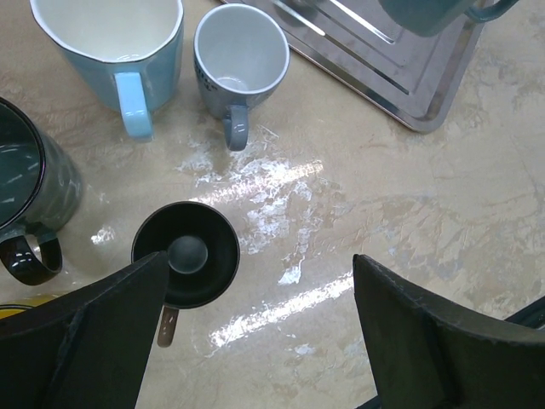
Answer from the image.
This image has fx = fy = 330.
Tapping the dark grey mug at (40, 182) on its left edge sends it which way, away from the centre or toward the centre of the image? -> toward the centre
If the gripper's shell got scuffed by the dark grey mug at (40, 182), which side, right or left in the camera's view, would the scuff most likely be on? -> left
